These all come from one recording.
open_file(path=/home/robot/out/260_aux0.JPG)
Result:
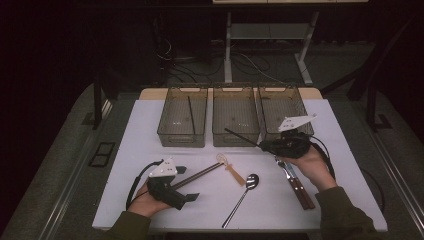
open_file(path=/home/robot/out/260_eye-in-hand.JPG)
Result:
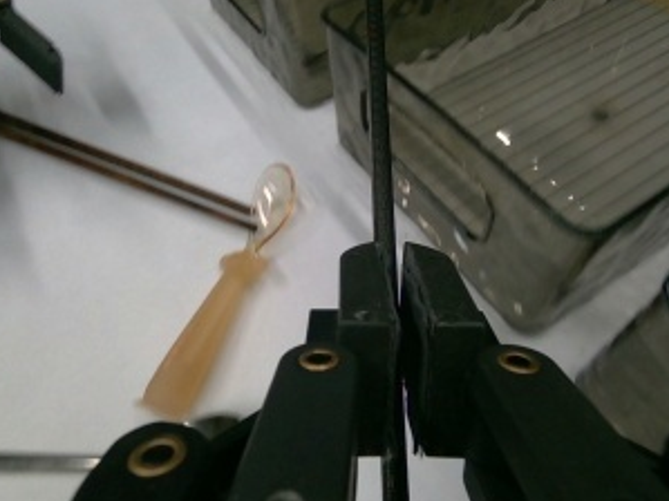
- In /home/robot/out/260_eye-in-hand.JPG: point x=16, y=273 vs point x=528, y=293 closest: Point x=528, y=293.
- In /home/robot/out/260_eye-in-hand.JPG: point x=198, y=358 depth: 19.9 cm.
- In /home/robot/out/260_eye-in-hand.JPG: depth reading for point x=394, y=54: 26.6 cm.
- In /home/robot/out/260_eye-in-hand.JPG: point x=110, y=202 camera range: 26.7 cm.
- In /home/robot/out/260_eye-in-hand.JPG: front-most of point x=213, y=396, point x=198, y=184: Point x=213, y=396.
